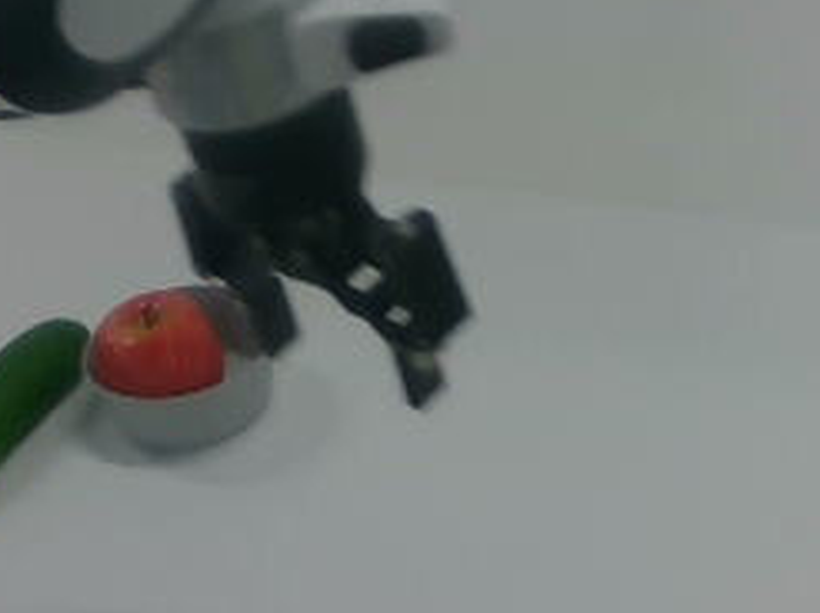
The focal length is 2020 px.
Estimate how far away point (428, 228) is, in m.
0.85
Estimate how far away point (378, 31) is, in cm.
80.3
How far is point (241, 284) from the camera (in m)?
0.94
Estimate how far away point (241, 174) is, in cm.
83.4
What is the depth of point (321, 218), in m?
0.86
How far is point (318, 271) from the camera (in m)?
0.87
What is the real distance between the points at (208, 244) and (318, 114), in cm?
13.3
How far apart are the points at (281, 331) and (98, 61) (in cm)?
27.8
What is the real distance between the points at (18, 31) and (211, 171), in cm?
16.1
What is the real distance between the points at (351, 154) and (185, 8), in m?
0.14
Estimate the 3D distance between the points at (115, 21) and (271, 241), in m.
0.20
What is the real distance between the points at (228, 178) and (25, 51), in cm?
15.6
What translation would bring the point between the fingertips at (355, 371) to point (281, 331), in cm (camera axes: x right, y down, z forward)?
-3.5, -1.8, 2.1
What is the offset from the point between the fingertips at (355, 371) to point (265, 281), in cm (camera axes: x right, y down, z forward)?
-4.2, -4.2, 0.5
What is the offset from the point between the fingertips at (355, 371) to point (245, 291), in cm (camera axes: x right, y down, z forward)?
-5.1, -3.7, -0.6
